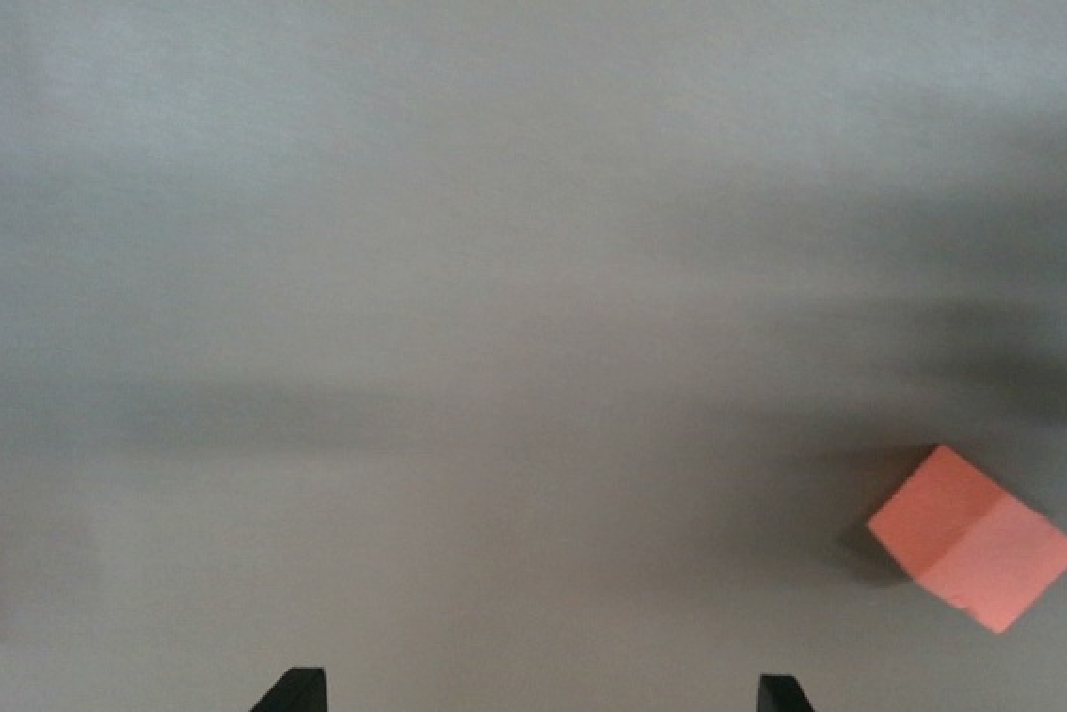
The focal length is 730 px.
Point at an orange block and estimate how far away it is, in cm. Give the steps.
Pixel: (966, 539)
Edge pixels: (931, 591), (1009, 494)
Size in pixels = sqrt((1009 - 931)^2 + (591 - 494)^2) = 124 px
Actual size ≈ 5.9 cm
Distance from the camera = focal length * actual size / size in pixels = 730 * 5.9 / 124 = 34.7 cm
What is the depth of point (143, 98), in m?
0.31
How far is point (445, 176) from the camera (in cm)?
33.0
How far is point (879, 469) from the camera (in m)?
0.40
